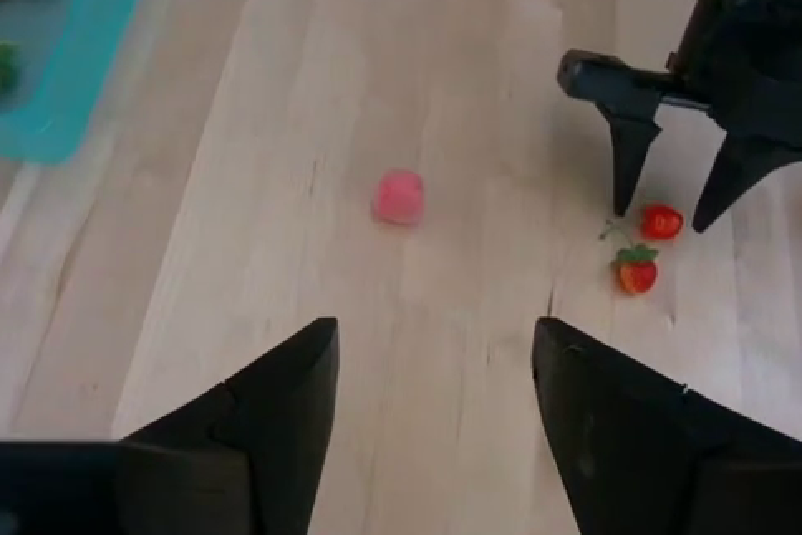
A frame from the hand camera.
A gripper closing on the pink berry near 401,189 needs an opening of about 1.2 inches.
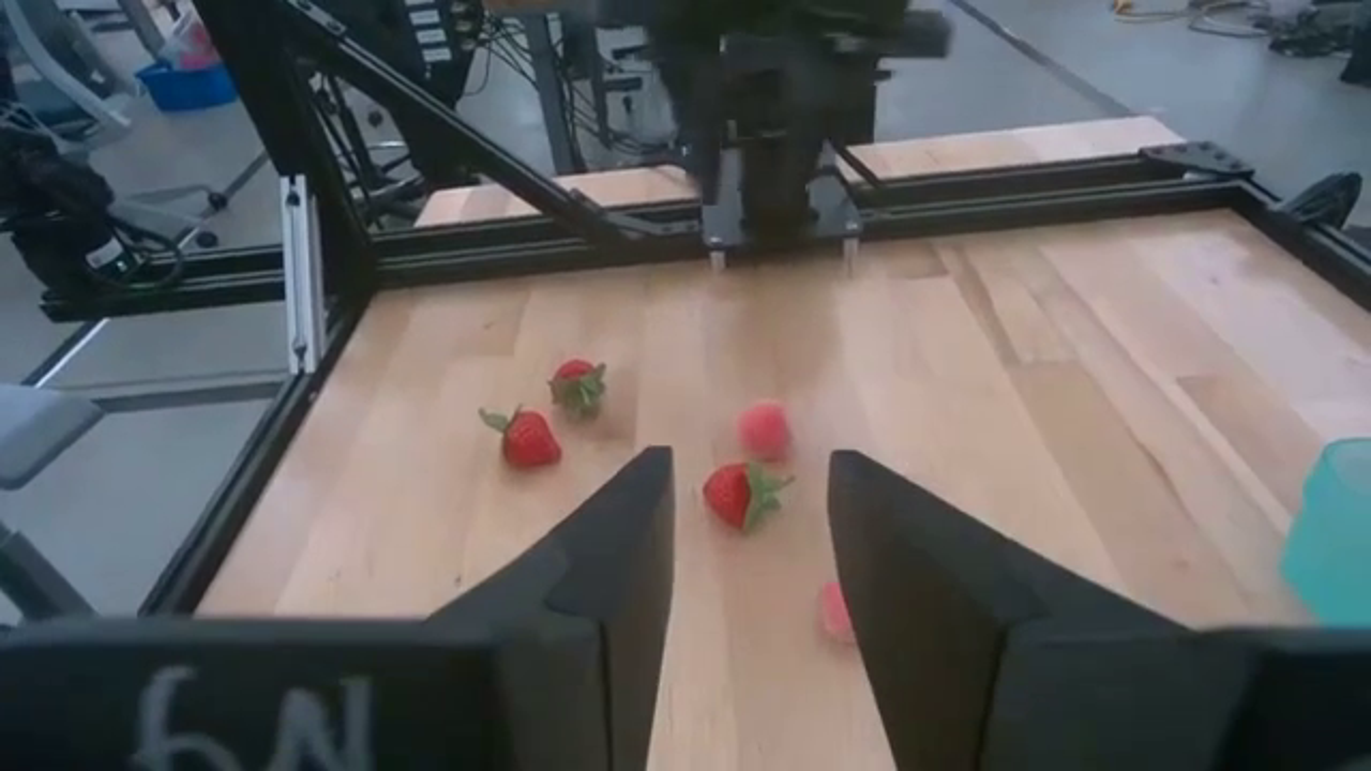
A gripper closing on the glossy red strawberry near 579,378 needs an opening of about 1.3 inches.
